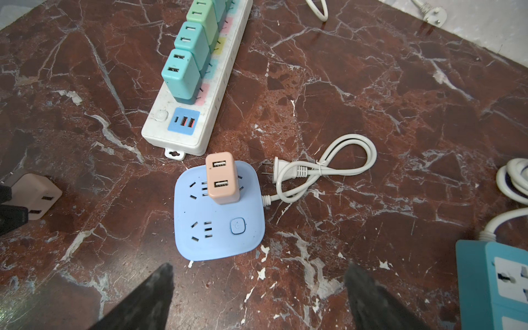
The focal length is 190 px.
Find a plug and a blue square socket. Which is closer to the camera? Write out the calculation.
Plug: at (220, 167), depth ≈ 17.4 cm
Blue square socket: at (184, 120), depth ≈ 24.3 cm
Compare the depths: 17.4 < 24.3
Closer to the camera: plug
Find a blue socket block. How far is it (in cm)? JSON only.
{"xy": [191, 40], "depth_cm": 22.1}
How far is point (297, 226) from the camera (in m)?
0.230
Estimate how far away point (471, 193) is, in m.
0.242
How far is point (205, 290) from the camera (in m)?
0.209
